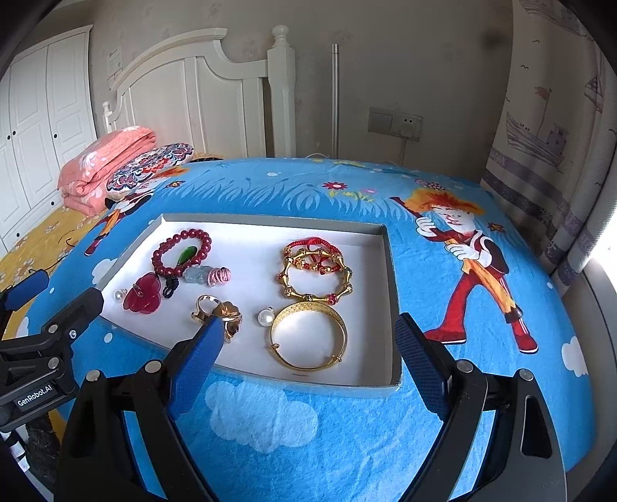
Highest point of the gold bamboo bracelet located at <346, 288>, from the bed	17 mm
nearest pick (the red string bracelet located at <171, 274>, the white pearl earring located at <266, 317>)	the white pearl earring
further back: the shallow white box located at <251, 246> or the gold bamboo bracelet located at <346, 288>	the shallow white box
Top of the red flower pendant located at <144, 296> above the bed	25 mm
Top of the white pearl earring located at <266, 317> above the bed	15 mm
